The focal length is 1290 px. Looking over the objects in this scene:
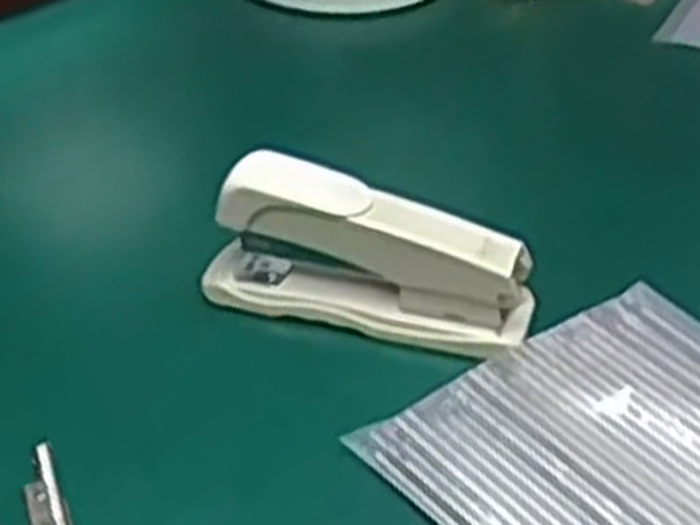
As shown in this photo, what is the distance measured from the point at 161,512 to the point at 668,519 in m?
0.176

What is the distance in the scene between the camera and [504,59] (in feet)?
2.416

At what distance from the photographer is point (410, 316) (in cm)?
48.7

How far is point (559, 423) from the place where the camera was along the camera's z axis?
44.1cm

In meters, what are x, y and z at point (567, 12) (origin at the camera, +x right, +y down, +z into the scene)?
(0.120, -0.138, 0.721)

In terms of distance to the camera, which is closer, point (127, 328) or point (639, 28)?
point (127, 328)

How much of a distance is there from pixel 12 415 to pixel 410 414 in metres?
0.154

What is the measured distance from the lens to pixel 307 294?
19.60 inches

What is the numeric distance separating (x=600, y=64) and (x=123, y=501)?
0.390 meters

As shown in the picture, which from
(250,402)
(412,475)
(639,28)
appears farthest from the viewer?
(639,28)

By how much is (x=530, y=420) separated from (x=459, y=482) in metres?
0.039

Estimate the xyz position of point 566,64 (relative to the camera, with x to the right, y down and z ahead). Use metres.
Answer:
(0.121, -0.111, 0.730)

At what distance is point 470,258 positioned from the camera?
0.468m

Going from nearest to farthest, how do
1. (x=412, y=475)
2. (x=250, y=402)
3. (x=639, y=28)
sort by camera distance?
(x=412, y=475) → (x=250, y=402) → (x=639, y=28)

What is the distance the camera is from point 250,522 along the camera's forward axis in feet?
1.455

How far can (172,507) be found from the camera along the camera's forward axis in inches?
17.99

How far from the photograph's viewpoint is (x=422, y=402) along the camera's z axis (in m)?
0.448

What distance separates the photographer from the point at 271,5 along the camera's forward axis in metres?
0.749

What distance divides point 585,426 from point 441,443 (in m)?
0.050

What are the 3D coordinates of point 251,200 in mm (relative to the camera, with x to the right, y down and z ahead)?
(-36, -23, 481)

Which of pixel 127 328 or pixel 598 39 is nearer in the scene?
pixel 127 328

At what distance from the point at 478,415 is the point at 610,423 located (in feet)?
0.147

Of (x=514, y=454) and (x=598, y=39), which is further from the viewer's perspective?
(x=598, y=39)
